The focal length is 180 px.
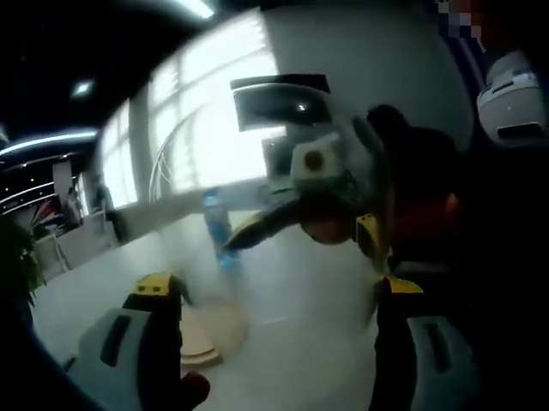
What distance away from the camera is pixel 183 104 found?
157.9 centimetres

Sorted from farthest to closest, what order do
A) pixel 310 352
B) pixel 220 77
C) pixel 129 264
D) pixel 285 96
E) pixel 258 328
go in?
pixel 220 77 > pixel 285 96 > pixel 129 264 > pixel 258 328 > pixel 310 352

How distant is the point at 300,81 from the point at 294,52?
478 millimetres

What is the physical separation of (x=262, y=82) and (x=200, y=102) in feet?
3.06

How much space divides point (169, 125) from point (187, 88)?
47.2cm

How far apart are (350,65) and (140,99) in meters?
2.76

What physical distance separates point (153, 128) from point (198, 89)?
34.14 inches

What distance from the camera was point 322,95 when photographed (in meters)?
1.05

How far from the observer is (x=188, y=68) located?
1476 millimetres

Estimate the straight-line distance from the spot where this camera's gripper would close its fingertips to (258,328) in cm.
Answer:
19.7

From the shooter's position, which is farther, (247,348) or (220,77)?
(220,77)

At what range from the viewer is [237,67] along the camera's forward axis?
4.368 ft

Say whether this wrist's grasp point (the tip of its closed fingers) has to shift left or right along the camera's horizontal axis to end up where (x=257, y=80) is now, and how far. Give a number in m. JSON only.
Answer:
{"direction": "left", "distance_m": 0.127}

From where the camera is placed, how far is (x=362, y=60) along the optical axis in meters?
0.97

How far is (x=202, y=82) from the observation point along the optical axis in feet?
4.80

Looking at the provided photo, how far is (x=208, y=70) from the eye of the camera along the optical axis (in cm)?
141.9

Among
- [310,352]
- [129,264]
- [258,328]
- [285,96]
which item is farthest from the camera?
[285,96]

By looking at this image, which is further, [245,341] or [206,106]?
[206,106]

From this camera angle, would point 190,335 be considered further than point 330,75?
No

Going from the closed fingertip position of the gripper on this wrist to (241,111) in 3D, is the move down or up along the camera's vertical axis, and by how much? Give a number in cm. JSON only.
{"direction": "up", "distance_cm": 56.9}

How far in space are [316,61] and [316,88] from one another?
35.1 cm

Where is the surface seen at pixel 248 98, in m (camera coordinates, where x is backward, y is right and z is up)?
(-0.950, -0.182, 0.596)

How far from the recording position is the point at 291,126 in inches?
40.62

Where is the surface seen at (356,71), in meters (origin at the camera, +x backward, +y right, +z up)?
(-1.011, 0.575, 0.951)

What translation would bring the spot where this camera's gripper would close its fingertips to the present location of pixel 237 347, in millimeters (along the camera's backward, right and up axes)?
(-65, -57, -161)

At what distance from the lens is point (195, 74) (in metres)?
1.47

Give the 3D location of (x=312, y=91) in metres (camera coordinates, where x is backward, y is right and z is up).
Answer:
(-1.027, 0.221, 0.711)
